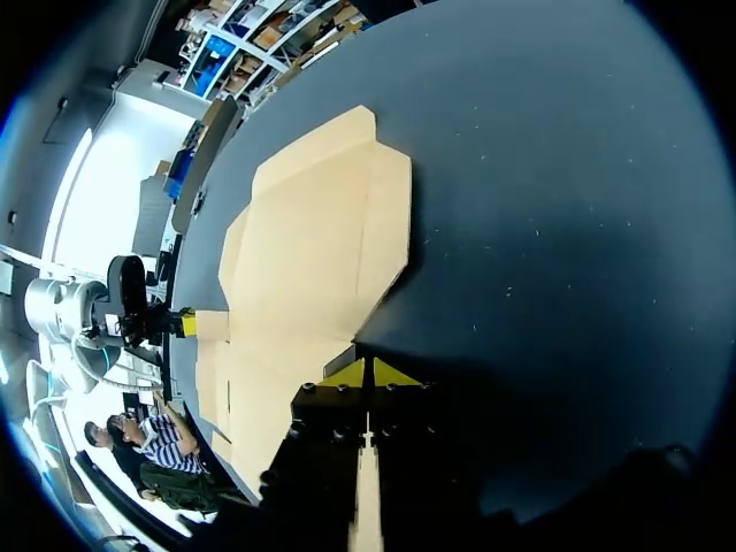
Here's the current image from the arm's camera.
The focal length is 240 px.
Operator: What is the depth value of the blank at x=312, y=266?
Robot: roughly 168 millimeters
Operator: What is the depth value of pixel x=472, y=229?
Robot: roughly 106 millimeters
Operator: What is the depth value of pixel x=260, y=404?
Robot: roughly 186 millimeters
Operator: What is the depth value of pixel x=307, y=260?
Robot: roughly 173 millimeters
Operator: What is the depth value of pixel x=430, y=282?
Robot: roughly 114 millimeters
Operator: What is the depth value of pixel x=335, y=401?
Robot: roughly 73 millimeters
